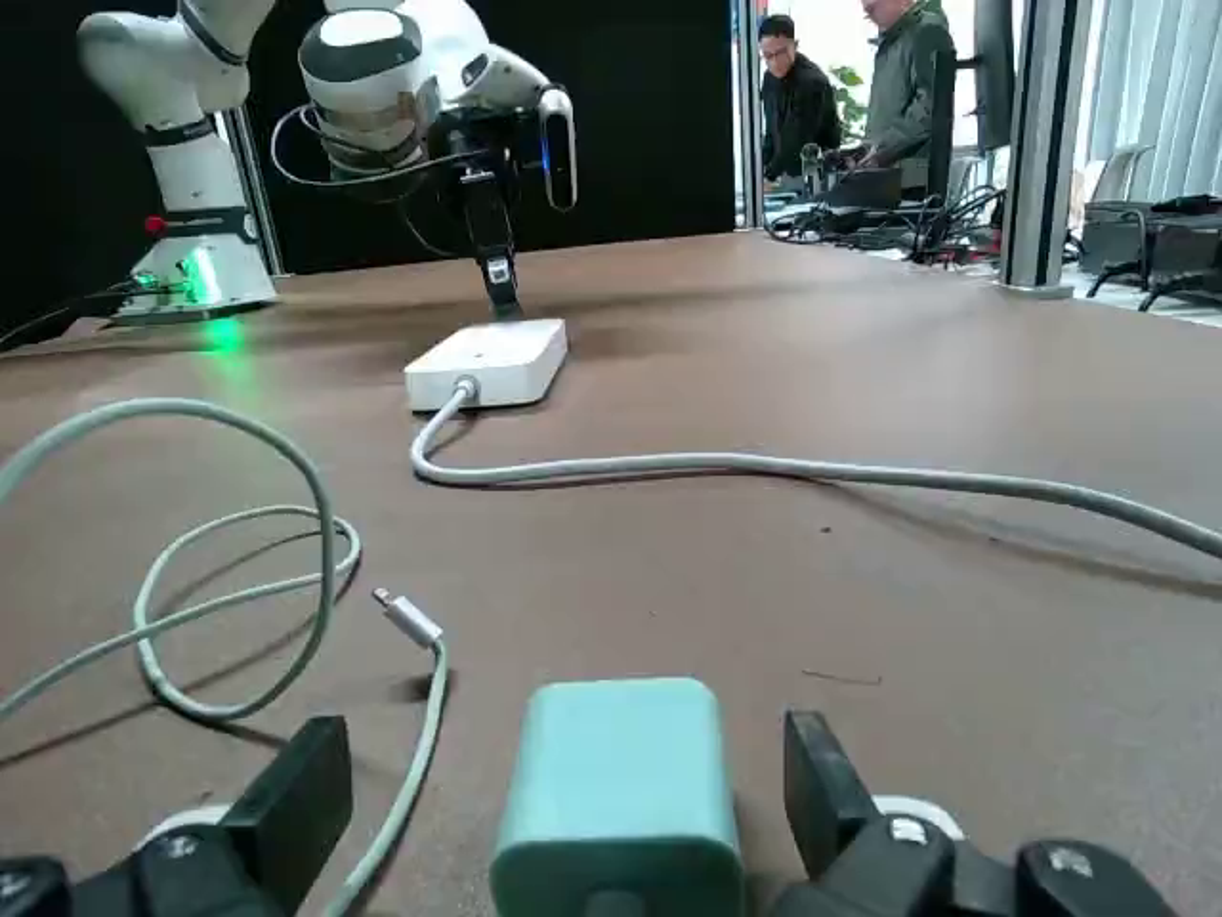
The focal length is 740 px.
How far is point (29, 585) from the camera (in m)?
0.287
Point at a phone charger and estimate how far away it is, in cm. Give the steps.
Position in the image: (615, 784)
Endpoints: (508, 797), (732, 797)
Apparent span = 732 - 508 = 224 px
True span ≈ 4.0 cm
Distance from the camera = focal length × true span / apparent span = 740 × 4.0 / 224 = 13.2 cm
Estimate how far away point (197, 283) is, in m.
1.068
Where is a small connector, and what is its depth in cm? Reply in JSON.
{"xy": [411, 616], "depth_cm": 21.1}
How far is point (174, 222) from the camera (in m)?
1.064
